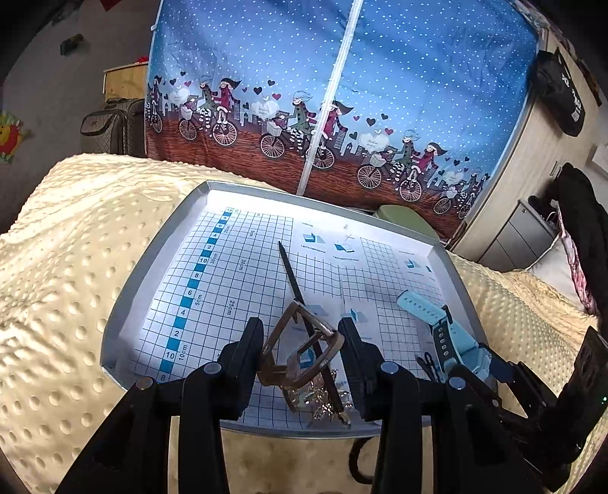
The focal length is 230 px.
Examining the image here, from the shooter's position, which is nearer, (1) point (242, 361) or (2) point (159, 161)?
(1) point (242, 361)

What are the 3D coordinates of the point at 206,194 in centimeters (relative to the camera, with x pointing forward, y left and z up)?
(26.7, 11.8, 8.8)

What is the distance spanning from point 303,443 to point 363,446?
0.049 meters

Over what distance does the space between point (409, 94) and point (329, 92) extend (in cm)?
27.1

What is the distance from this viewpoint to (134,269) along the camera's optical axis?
0.156m

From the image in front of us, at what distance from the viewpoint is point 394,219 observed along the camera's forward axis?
0.793 meters

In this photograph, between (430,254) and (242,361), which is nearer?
(242,361)

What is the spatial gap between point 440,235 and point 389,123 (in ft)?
1.985

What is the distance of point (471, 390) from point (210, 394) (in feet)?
0.296

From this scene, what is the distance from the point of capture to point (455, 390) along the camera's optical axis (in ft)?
0.198

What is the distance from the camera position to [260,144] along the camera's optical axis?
0.767 m

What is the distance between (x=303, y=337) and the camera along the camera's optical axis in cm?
18.5

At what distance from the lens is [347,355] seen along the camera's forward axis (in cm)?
9.6

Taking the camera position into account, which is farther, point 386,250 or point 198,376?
point 386,250

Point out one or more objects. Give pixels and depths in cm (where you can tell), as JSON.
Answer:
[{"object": "black hair stick", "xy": [296, 288], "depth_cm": 22.2}, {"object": "watch", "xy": [452, 334]}, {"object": "grey tray", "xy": [159, 266], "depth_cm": 18.9}, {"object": "small black clip", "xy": [425, 364], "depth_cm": 19.7}, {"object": "bronze-coloured metal hair clip", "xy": [277, 333]}, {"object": "black hair tie", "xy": [353, 456]}]

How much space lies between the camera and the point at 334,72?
0.551m

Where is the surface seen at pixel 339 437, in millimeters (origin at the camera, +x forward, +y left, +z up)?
(115, -25, -107)

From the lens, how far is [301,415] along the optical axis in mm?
144
